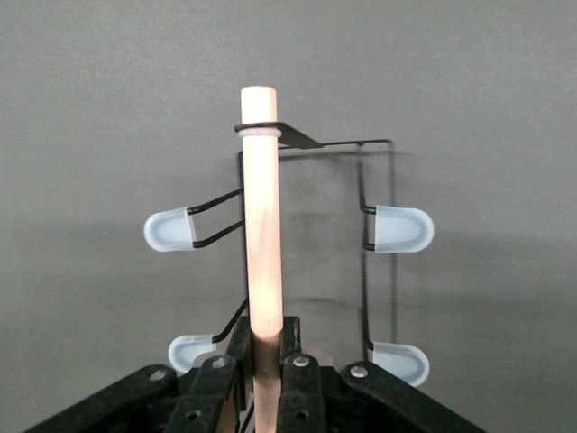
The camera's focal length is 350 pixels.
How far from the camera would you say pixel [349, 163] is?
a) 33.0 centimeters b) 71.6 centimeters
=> a
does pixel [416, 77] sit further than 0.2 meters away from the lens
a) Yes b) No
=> a
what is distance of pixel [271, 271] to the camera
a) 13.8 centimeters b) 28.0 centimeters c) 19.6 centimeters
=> a
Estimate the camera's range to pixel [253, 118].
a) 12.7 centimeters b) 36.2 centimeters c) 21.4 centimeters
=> a
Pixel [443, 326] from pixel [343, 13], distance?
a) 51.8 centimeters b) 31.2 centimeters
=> b
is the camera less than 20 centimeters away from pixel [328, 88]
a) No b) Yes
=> a
